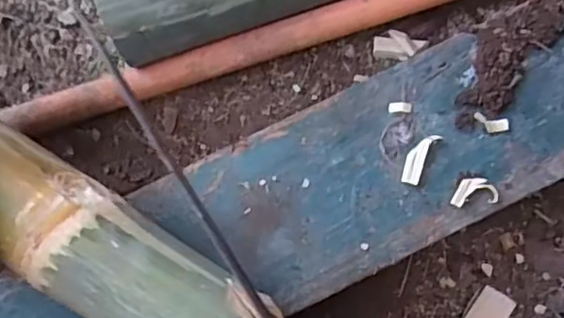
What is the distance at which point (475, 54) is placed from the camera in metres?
0.369

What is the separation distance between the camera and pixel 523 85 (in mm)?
364

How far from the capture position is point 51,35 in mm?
455

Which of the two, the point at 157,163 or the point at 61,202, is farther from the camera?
the point at 157,163

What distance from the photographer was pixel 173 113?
43.7 cm

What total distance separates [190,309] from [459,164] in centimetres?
18.0

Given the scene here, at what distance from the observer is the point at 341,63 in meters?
0.428

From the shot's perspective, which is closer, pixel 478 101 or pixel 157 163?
pixel 478 101

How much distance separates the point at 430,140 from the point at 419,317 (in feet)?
0.444

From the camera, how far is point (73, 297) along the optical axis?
31.8 centimetres

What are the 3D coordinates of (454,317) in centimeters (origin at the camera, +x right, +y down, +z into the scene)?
(12.5, 11.4, 41.1)

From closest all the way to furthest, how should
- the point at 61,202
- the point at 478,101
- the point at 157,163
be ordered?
1. the point at 61,202
2. the point at 478,101
3. the point at 157,163

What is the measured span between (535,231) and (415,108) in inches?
5.37

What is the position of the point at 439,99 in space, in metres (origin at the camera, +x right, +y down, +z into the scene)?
(0.099, -0.037, 0.368)

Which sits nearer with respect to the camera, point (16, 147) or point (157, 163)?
point (16, 147)

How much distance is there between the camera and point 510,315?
40.4 centimetres

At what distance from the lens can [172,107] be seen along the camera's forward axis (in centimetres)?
43.7

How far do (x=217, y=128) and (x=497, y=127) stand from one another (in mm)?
194

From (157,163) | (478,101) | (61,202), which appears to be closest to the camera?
(61,202)

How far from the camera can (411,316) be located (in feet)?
1.353

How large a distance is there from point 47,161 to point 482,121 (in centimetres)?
24.9

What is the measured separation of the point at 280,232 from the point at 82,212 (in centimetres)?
10.9

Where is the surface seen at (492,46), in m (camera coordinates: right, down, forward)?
(0.132, -0.070, 0.365)
